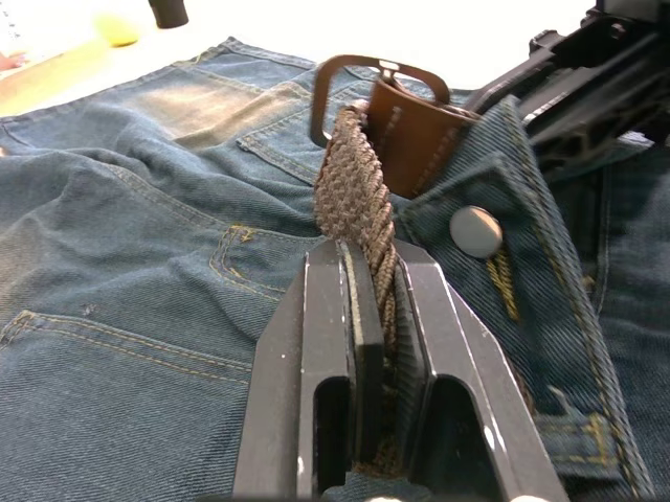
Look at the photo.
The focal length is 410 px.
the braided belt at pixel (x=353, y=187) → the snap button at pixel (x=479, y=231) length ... 4.0cm
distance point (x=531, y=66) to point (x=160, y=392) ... 19.0cm
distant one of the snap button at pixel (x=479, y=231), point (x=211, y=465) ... point (x=211, y=465)
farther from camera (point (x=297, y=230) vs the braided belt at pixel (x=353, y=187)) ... point (x=297, y=230)
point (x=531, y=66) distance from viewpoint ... 13.6cm
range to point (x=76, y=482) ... 14.8cm
